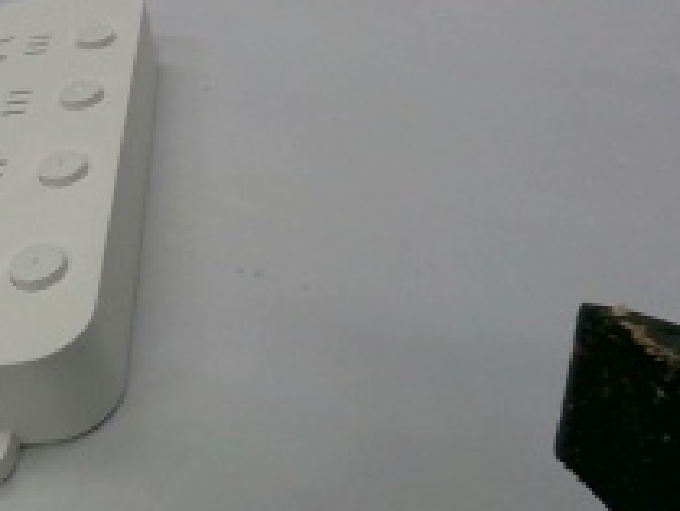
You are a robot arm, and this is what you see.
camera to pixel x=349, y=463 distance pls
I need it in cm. About 16.6 cm from the camera.
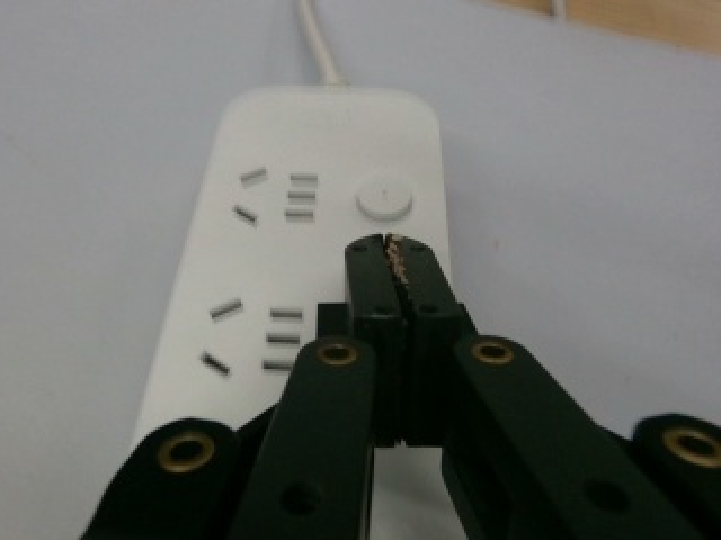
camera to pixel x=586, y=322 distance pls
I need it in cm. About 15.1 cm from the camera.
